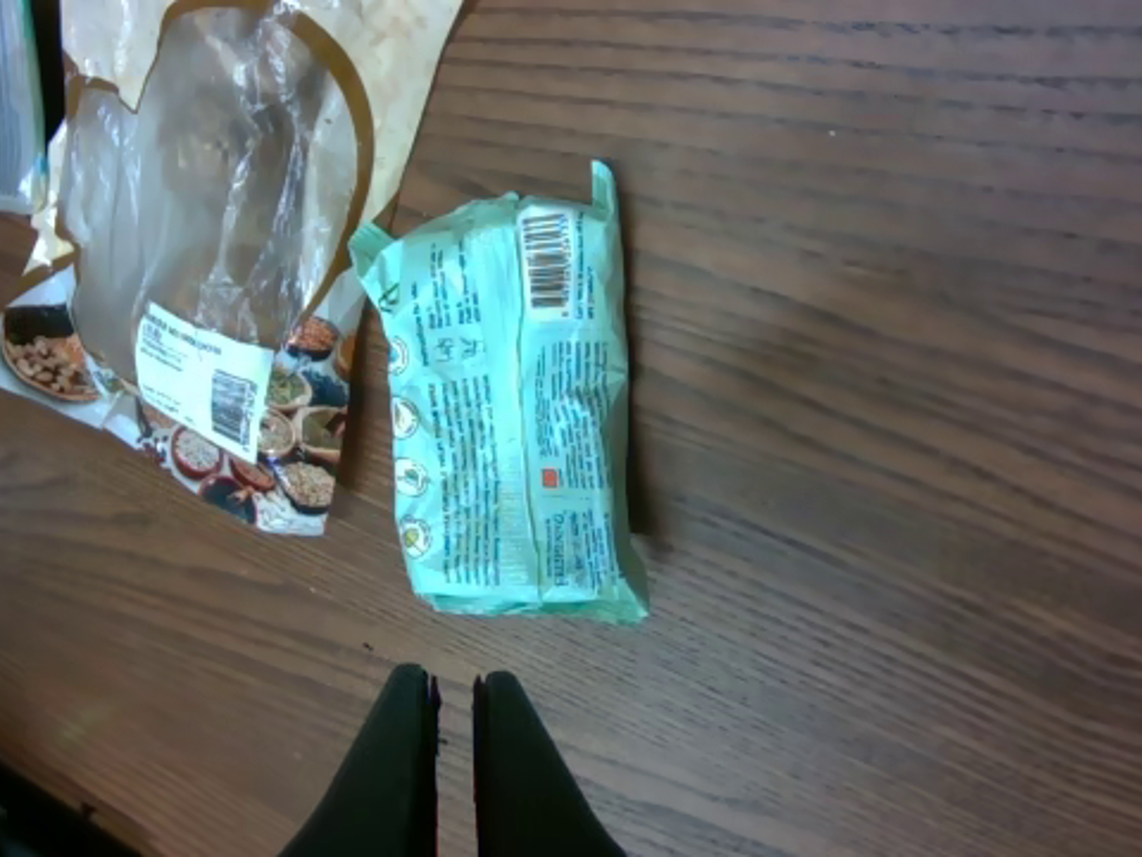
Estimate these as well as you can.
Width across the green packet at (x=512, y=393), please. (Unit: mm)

About 66 mm

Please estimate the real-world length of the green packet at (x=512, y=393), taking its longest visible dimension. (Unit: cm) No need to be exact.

About 12 cm

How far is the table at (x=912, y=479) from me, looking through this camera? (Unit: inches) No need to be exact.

About 8 in

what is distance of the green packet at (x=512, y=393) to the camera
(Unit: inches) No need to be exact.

About 8 in

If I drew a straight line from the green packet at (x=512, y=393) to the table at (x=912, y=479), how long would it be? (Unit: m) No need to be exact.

About 0.11 m

